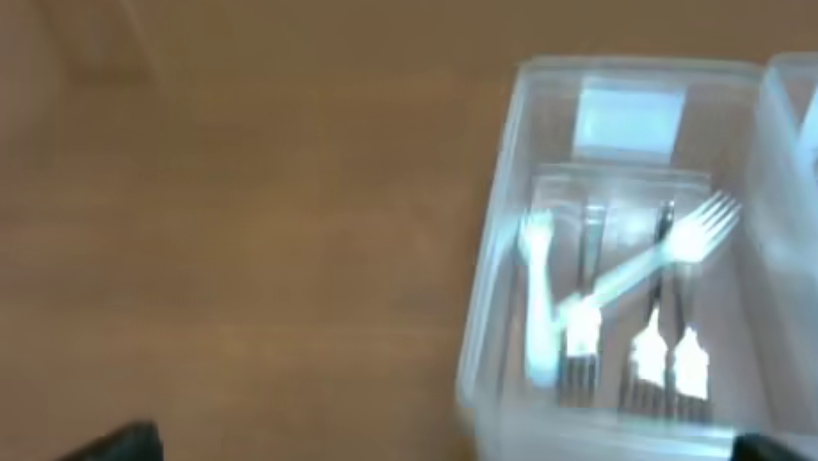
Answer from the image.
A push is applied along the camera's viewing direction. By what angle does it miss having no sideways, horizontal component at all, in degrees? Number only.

49

